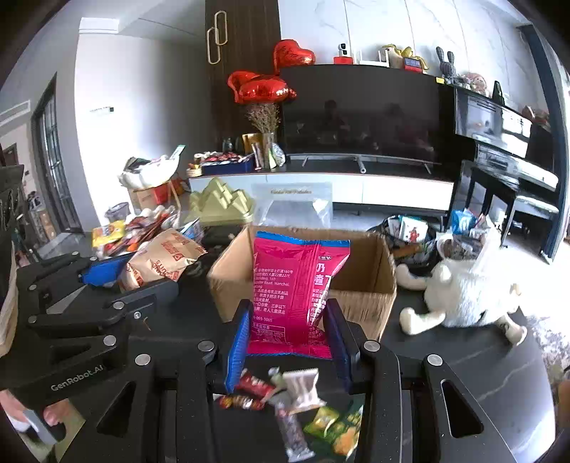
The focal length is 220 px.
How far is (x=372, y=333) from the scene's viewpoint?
248 mm

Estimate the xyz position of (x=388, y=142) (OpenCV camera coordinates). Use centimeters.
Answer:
(74.6, -76.7, 138.5)

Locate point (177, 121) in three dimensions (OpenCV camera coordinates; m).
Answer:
(-1.601, -1.787, 2.502)

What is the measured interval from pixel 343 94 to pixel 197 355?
168.1 centimetres

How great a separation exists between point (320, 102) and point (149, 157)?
217.8cm

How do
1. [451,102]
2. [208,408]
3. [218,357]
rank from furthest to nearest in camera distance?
[451,102] → [218,357] → [208,408]

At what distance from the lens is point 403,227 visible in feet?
1.524

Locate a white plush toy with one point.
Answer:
(463, 288)

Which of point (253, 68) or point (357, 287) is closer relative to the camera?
point (357, 287)

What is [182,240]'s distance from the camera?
0.146m

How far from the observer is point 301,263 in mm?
115

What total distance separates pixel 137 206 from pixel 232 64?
173.6 cm

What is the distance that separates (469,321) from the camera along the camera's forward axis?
287mm

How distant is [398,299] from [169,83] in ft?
11.444

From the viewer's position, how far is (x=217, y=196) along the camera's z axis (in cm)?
53.9

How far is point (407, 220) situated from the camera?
464 mm

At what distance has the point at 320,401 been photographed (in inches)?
9.51

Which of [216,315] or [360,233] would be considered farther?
[216,315]
